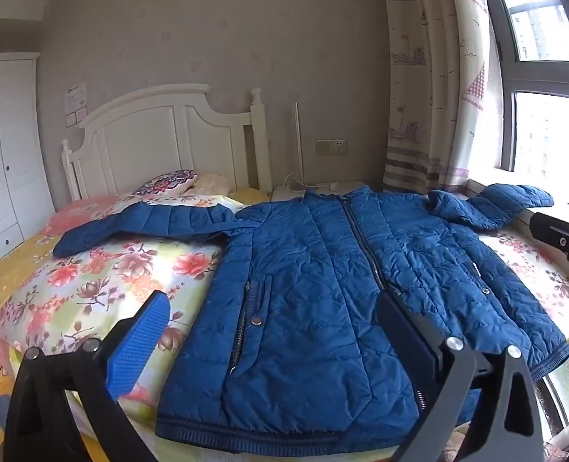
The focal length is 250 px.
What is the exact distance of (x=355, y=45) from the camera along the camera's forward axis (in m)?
1.05

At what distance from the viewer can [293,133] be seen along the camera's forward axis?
1.28 meters

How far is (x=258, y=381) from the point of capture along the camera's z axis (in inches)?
8.23

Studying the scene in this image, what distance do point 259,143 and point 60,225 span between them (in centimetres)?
125.3

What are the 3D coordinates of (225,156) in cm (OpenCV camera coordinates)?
(-31.9, -40.8, 129.4)

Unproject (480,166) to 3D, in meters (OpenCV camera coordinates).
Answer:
(0.644, -0.203, 0.610)

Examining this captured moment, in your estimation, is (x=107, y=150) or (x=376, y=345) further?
(x=107, y=150)

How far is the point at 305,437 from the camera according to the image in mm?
152

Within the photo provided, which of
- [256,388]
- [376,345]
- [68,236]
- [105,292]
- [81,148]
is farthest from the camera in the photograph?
[81,148]

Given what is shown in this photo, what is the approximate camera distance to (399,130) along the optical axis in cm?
99.5

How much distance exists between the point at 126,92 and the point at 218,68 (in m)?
0.61

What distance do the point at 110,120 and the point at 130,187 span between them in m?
0.46

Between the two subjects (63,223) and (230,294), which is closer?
(230,294)

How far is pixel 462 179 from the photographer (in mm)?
654

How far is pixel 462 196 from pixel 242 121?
42.72 inches

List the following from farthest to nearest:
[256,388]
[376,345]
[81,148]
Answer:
1. [81,148]
2. [376,345]
3. [256,388]

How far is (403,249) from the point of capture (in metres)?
0.41

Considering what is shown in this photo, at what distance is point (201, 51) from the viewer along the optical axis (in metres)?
1.07

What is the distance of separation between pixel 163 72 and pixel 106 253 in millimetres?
1238

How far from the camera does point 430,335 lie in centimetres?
7.1

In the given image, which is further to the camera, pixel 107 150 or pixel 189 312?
pixel 107 150

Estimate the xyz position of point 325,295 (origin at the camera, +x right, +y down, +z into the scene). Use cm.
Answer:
(5.5, 8.6, 32.5)

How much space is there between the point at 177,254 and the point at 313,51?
1238 mm
